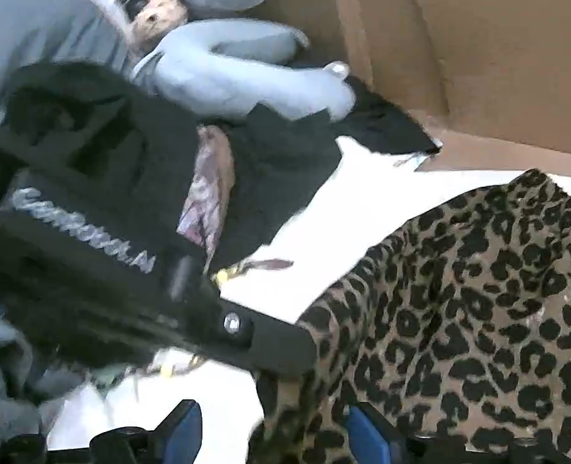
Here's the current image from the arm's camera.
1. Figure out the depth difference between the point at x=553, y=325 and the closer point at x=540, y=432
4.8 cm
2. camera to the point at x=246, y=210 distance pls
48.6 cm
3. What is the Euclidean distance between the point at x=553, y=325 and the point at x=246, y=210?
31.9 cm
